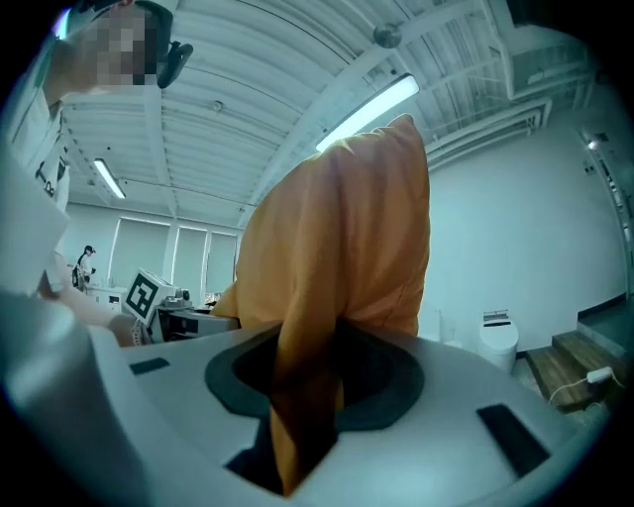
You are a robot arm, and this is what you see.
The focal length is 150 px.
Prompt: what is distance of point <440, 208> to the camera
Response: 1.60 m

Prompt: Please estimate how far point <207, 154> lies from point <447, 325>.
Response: 3.95 m

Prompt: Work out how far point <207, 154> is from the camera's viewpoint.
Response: 1.72 m

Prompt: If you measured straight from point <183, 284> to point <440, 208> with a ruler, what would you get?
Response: 5.35 m

